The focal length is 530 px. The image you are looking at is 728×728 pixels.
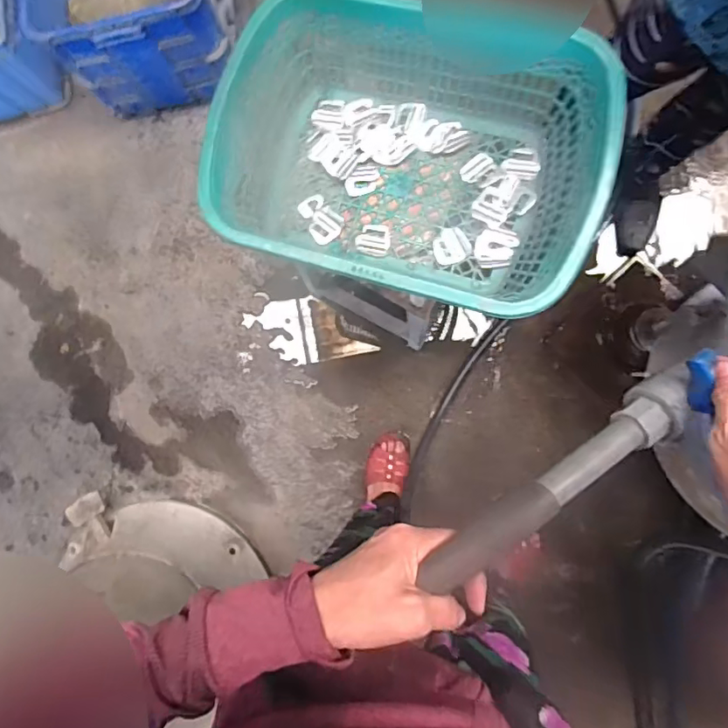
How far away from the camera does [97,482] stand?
1.420 m

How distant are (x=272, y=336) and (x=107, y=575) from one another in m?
0.664

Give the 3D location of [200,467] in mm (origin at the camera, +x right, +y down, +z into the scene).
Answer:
(-438, 264, 1400)

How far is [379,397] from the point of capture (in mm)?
1391

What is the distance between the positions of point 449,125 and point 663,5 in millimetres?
312

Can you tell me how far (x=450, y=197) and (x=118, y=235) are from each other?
1.078 meters

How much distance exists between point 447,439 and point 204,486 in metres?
0.636

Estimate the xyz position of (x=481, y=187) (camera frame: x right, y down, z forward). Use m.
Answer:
(0.163, -0.255, 0.747)

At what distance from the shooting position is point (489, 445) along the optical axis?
1382 millimetres

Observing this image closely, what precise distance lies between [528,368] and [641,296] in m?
0.309

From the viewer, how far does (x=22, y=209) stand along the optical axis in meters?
1.428

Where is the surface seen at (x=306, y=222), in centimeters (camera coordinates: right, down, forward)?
(-8.8, -21.3, 75.8)

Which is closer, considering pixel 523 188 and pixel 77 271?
pixel 523 188

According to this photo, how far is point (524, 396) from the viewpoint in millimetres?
1375

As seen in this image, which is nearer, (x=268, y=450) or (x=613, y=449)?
(x=613, y=449)

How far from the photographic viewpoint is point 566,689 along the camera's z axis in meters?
1.366

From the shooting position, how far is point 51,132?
1.397 metres

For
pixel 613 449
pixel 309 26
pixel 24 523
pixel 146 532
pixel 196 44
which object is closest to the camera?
pixel 613 449

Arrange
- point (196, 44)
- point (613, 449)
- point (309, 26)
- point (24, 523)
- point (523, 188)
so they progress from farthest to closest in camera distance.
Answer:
1. point (24, 523)
2. point (196, 44)
3. point (523, 188)
4. point (309, 26)
5. point (613, 449)

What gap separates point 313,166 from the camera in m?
0.752

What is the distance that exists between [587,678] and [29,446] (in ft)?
4.992

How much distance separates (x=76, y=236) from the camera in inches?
56.26

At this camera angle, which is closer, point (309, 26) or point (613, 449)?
point (613, 449)
